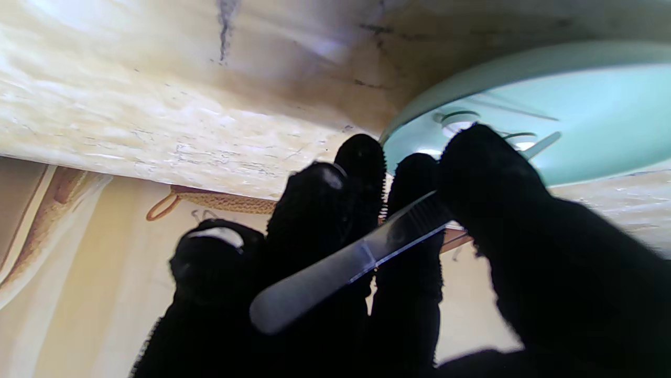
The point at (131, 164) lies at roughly 23.4 centimetres from the camera.
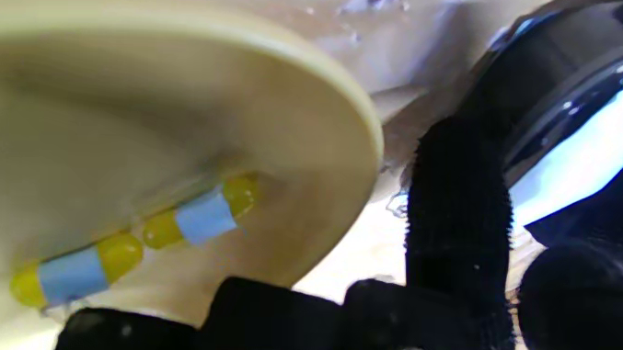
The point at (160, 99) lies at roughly 6.8 centimetres from the camera.
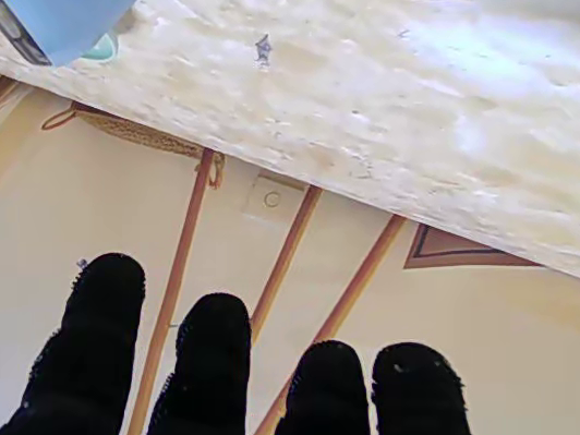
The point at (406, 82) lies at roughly 26.9 centimetres from the camera.
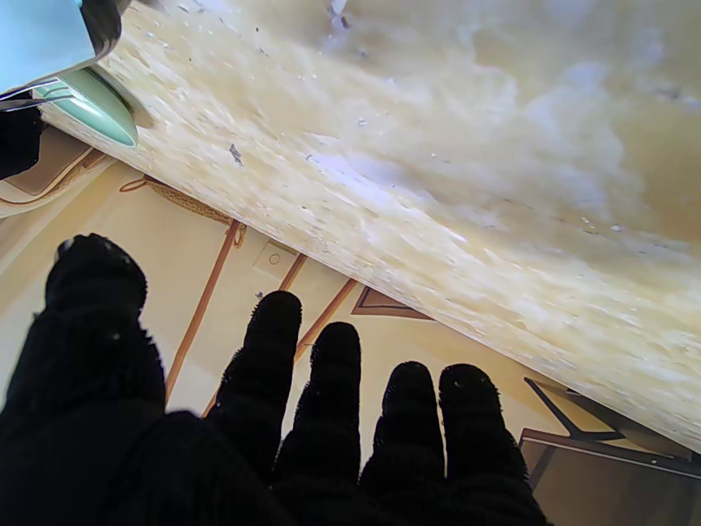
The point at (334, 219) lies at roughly 28.6 centimetres from the camera.
